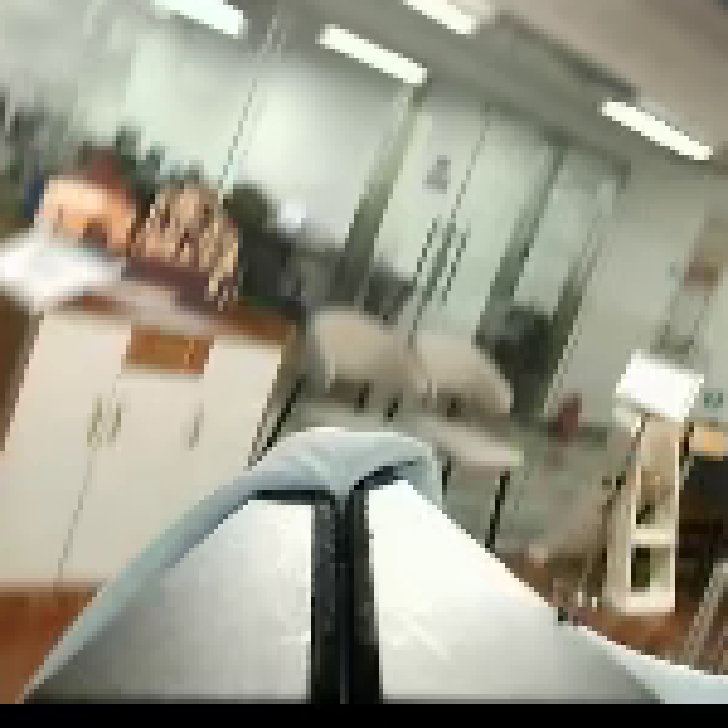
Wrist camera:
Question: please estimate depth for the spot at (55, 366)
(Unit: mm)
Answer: approximately 1777 millimetres

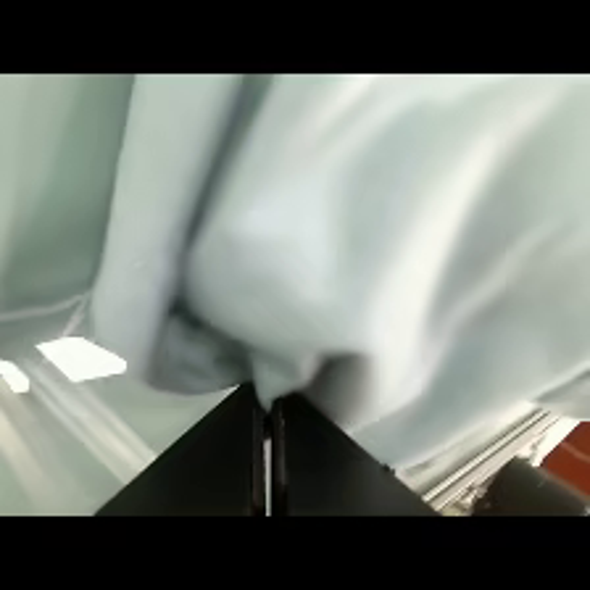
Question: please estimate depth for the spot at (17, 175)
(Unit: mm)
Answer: approximately 123 millimetres

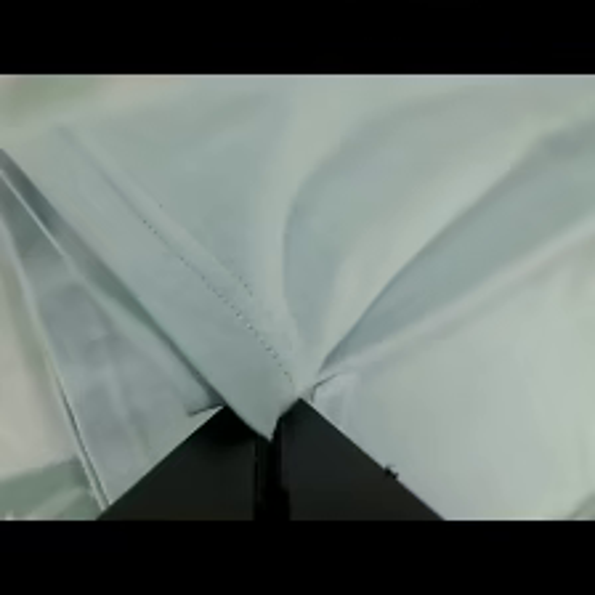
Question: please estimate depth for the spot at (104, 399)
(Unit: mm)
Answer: approximately 235 millimetres

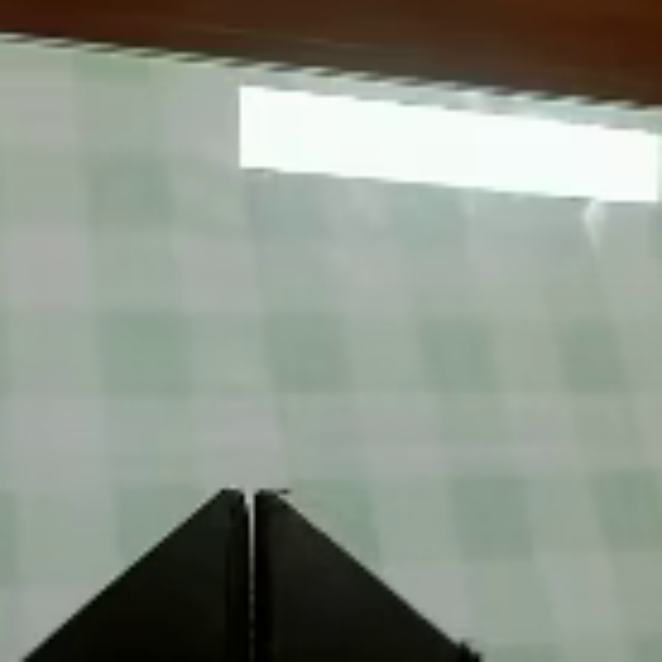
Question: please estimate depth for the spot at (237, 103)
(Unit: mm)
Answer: approximately 555 millimetres

